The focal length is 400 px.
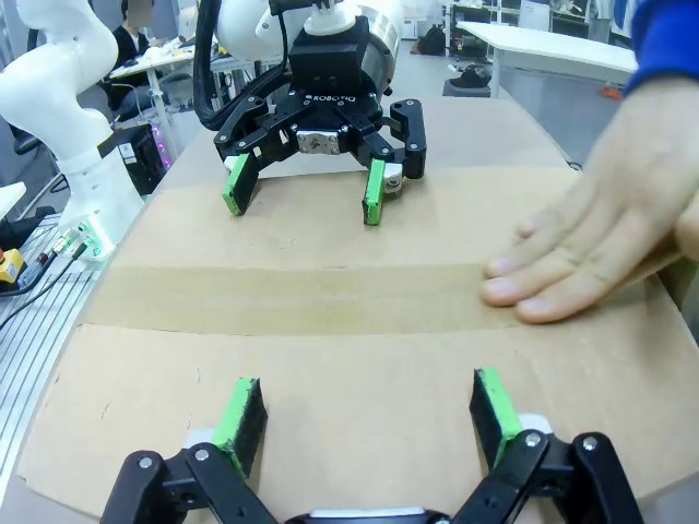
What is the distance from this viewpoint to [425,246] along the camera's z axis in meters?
0.23

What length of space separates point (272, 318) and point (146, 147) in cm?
197.7

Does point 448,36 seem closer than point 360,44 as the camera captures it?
No

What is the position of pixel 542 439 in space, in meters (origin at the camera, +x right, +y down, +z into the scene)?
(0.053, 0.046, 0.093)

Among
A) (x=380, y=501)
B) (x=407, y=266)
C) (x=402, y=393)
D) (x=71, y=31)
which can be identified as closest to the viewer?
(x=380, y=501)

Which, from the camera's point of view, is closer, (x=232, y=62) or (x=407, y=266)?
(x=407, y=266)

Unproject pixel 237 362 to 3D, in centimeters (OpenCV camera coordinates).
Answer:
(-4.8, 3.9, 16.1)

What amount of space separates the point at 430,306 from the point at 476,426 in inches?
2.74

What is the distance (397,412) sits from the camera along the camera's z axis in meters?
0.14

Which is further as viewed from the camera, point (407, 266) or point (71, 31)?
point (71, 31)

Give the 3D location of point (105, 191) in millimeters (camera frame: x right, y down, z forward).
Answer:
(-407, -134, 560)

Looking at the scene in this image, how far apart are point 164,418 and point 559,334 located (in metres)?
0.18

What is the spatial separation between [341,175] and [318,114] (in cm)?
5.0

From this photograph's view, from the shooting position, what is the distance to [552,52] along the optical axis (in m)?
1.08

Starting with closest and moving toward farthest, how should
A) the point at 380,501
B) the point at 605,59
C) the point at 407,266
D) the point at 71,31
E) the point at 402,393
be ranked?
the point at 380,501 < the point at 402,393 < the point at 407,266 < the point at 71,31 < the point at 605,59

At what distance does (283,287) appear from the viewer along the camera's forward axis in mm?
192

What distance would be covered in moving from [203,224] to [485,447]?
218mm

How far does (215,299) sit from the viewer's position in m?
0.19

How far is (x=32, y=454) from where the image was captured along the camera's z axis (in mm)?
122

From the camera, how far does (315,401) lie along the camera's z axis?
0.15 metres

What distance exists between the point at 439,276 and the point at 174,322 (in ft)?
0.46

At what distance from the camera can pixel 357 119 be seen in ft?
0.87

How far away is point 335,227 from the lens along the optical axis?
0.807 ft
